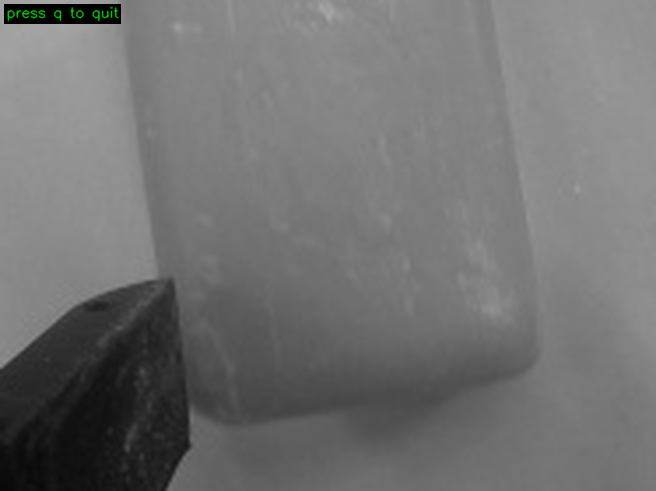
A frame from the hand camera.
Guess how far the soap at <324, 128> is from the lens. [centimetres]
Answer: 10.4
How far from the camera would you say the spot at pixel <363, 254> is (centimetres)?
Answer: 10.3
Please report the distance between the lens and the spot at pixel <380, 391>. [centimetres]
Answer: 10.4
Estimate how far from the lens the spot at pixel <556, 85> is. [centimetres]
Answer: 13.0
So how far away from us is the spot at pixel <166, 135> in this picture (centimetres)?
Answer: 10.6
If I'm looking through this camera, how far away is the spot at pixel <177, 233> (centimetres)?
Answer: 10.6
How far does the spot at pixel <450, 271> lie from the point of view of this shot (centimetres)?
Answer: 10.2
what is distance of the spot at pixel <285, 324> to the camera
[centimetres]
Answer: 10.3
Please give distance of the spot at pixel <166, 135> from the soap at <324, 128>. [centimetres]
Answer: 2.1
